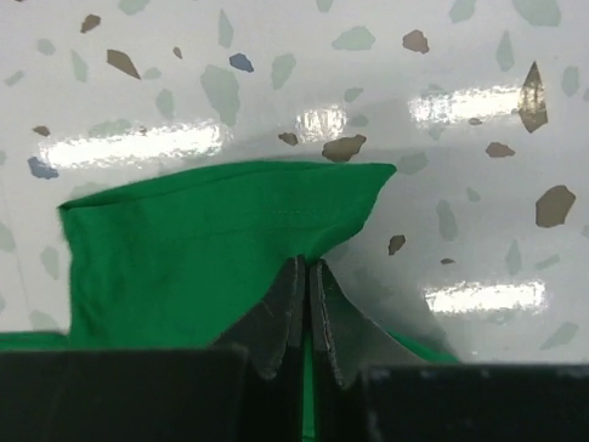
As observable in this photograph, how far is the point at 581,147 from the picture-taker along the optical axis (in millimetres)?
188

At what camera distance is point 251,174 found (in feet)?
0.685

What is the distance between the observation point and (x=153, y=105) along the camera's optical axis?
213 millimetres

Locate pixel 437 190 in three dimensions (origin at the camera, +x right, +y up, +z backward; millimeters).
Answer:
(61, 13, -201)

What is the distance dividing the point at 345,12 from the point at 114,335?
0.184 m

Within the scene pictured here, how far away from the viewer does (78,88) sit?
0.217m

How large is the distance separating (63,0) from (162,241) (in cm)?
11.4

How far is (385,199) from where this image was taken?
0.673ft

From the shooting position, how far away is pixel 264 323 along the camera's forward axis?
0.308 feet

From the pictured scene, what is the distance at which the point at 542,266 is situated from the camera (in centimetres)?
20.0

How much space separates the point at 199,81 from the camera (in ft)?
0.682

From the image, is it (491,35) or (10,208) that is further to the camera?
(10,208)

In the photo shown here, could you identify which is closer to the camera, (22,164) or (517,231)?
(517,231)

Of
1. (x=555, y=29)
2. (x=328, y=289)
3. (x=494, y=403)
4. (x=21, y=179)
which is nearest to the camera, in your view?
(x=494, y=403)

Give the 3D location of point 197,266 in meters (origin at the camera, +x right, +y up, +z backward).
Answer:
(-0.045, -0.021, -0.223)

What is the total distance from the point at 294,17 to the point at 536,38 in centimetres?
9.7

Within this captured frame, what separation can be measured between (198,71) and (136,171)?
54mm

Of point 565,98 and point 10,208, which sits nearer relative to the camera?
point 565,98

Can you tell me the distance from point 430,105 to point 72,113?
0.524ft

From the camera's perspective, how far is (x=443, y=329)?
21.3cm

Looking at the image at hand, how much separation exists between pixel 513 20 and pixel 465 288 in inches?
4.42

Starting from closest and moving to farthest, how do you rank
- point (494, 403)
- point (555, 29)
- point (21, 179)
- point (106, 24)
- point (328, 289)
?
point (494, 403)
point (328, 289)
point (555, 29)
point (106, 24)
point (21, 179)

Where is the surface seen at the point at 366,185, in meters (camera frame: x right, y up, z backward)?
(0.031, 0.015, -0.204)
